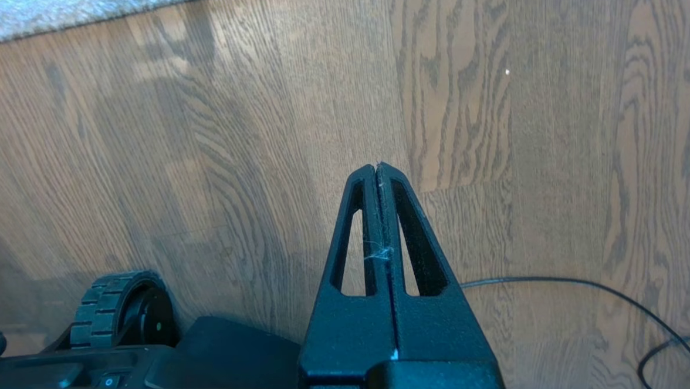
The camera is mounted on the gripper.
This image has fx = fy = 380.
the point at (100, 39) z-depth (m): 0.416
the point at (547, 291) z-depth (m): 0.548
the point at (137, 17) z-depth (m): 0.405
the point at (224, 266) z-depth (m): 0.539
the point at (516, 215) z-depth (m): 0.495
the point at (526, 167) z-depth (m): 0.468
